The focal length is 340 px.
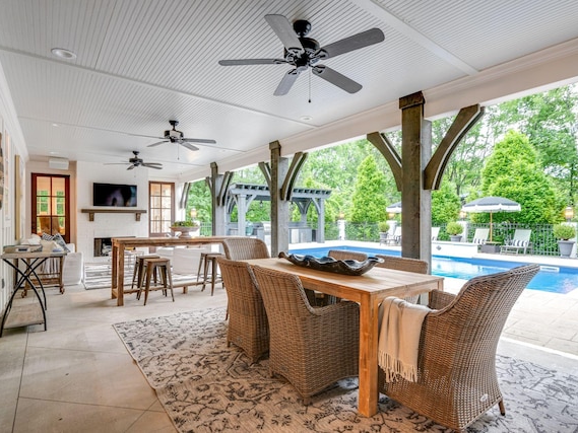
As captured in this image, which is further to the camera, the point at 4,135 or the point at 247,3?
the point at 4,135

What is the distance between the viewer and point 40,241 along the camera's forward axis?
4.47 meters

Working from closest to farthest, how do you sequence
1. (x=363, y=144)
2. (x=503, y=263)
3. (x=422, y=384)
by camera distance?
(x=422, y=384) → (x=503, y=263) → (x=363, y=144)

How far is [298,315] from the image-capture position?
82.6 inches

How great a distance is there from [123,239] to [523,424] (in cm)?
445

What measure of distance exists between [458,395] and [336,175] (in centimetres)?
2079

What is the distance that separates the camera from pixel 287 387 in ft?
7.52

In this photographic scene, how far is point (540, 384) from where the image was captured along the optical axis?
2378mm

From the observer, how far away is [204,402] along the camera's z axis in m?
2.11

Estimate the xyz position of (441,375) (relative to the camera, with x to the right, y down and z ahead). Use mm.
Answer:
(807, 845, 1789)

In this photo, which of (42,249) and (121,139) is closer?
(42,249)

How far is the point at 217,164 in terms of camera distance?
355 inches

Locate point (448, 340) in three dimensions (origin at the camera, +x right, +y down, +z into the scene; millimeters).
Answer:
(829, 644, 1754)

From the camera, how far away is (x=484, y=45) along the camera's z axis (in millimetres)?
2929

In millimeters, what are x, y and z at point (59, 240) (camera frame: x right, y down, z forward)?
(-3946, 419, 5786)

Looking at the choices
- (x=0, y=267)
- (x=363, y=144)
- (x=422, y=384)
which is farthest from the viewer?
(x=363, y=144)

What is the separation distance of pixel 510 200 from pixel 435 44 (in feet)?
31.6

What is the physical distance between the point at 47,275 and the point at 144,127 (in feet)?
10.3

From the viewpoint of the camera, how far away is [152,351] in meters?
2.90

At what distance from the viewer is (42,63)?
3.28 metres

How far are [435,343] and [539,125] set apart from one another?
1570 centimetres

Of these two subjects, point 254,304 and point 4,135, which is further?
point 4,135

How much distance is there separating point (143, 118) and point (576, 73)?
5174 millimetres
